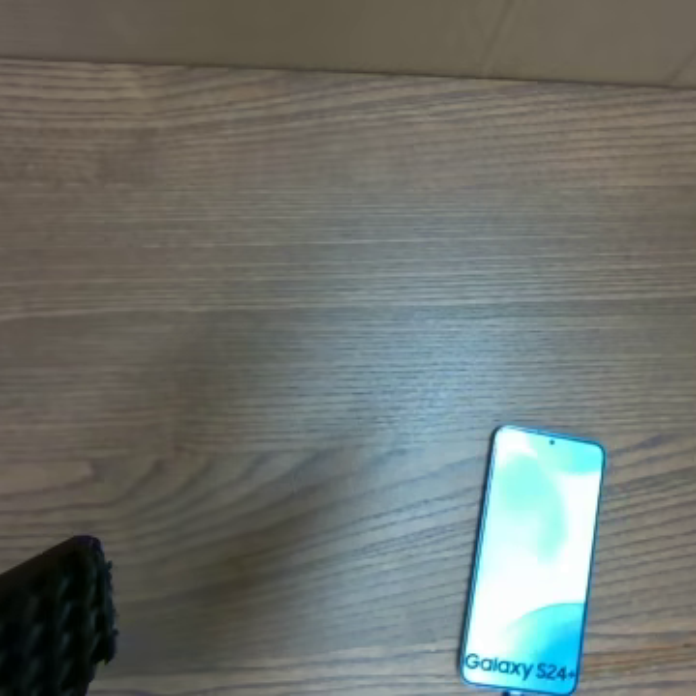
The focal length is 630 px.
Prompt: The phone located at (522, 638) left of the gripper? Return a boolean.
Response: false

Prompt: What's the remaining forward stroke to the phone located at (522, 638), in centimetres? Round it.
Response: About 20 centimetres.

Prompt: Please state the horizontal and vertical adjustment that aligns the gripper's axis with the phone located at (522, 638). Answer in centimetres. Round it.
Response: Right by 7 centimetres, down by 26 centimetres.

